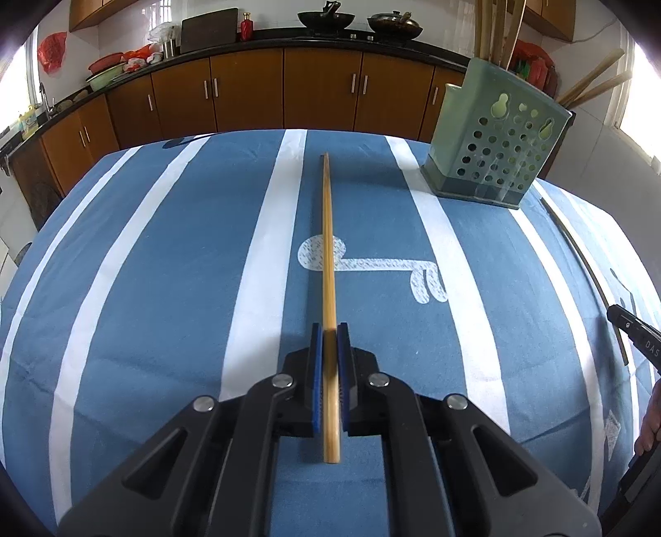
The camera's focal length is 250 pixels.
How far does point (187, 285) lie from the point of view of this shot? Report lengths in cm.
15 centimetres, roughly.
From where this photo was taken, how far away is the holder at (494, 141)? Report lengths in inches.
Maybe 7 inches.
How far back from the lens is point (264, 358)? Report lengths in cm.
About 13 centimetres from the camera.
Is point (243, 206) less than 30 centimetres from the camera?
Yes
